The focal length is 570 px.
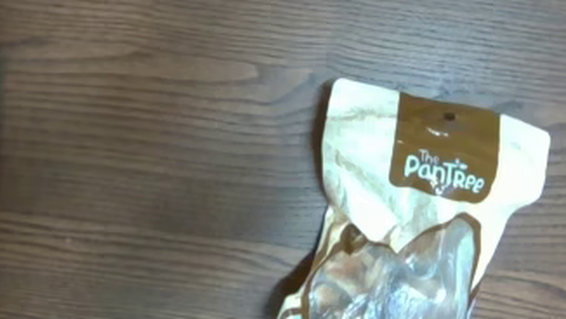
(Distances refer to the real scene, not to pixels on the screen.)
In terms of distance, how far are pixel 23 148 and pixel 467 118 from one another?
0.302m

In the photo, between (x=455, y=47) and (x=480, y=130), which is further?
(x=455, y=47)

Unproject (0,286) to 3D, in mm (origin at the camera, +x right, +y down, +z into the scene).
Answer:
(-199, 90, 392)

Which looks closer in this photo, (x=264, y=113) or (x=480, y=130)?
(x=480, y=130)

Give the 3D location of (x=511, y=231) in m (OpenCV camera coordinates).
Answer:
(0.162, 0.051, 0.402)

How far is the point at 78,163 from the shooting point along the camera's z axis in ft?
1.282

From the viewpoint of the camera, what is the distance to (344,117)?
366mm

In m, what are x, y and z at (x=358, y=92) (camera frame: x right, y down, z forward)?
(0.049, -0.044, 0.370)

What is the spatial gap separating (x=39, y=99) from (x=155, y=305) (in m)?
0.166

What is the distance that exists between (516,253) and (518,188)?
0.061m

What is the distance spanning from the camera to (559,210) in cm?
40.3

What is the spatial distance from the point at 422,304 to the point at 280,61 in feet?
0.623

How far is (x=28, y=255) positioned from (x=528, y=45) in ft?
1.251

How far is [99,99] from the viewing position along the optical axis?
39.0 cm

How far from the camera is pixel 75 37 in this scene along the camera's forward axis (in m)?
0.388

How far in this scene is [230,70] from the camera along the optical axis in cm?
39.2

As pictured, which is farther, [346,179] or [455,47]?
[455,47]

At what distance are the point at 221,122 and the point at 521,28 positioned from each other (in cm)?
22.1

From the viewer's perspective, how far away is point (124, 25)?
1.276 feet

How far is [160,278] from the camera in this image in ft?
1.296

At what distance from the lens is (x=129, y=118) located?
0.391 metres
